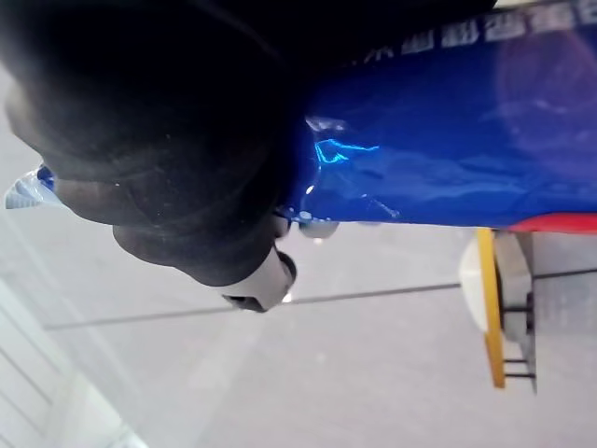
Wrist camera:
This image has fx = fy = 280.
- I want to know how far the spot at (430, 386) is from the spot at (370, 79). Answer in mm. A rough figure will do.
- ~742 millimetres
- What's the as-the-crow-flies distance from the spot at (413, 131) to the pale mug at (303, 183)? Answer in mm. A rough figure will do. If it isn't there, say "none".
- none
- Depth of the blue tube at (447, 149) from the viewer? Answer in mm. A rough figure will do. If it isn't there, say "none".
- ~63 millimetres
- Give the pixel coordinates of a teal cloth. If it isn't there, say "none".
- none
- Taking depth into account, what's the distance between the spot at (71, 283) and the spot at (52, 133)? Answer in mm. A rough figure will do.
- ~1170 millimetres
